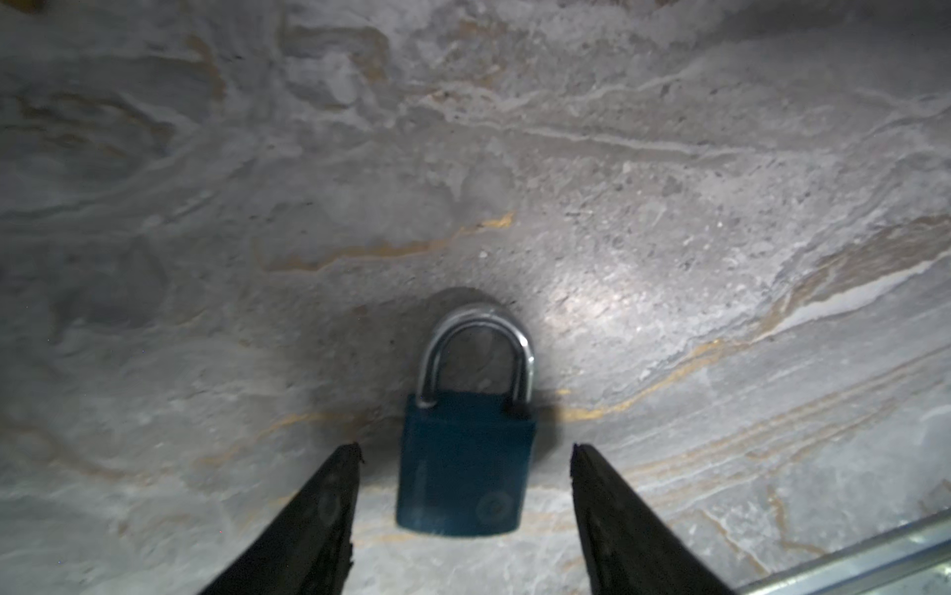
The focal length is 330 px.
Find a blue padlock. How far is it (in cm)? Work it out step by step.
Position in the image: (467, 432)
Edge pixels: (405, 412), (535, 428)
Apparent size = √((535 - 405)² + (428 - 412)²) = 131 px
True size ≈ 3.6 cm
Distance from the camera = focal length × true size / apparent size = 330 × 3.6 / 131 = 9.1 cm
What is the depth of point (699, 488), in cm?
11.4
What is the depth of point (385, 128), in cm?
8.4
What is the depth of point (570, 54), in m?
0.083
